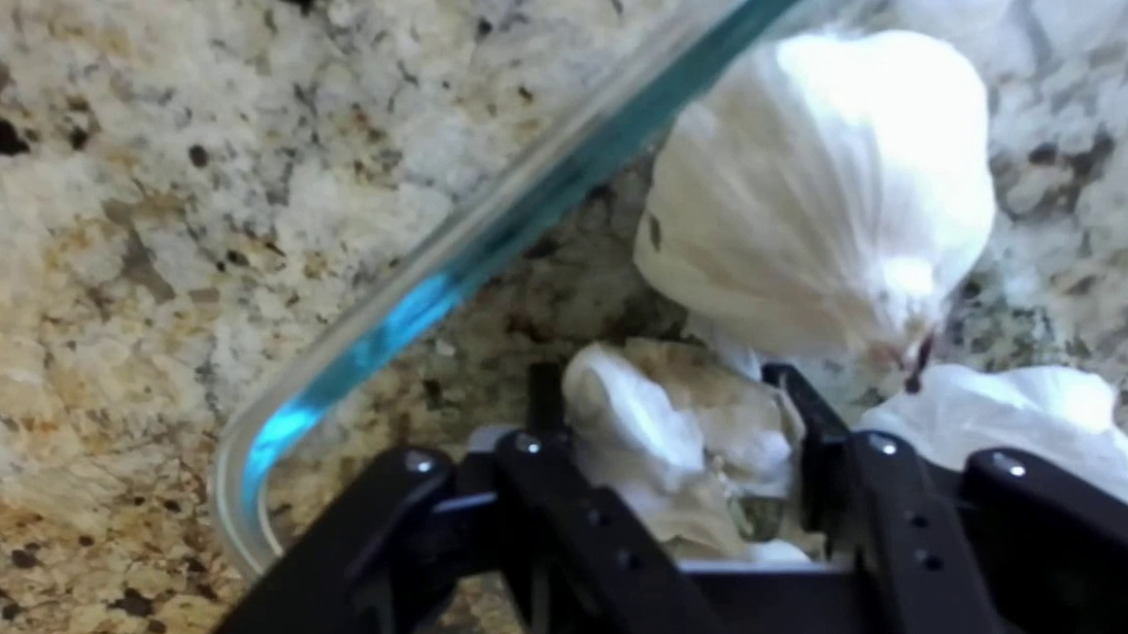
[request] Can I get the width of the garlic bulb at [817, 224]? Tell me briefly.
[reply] Best guess: 2.2 inches.
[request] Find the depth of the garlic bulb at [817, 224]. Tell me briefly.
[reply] Estimated at 4.4 inches.
